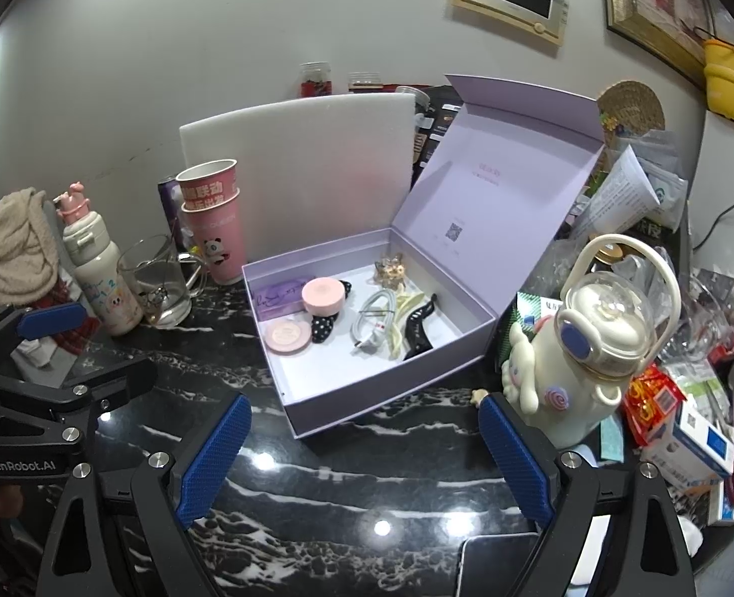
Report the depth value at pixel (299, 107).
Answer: 33.2 cm
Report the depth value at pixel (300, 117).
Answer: 34.1 cm
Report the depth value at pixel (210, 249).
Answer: 39.2 cm
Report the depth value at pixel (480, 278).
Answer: 31.8 cm
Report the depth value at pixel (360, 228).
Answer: 44.8 cm
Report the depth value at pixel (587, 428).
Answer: 18.9 cm
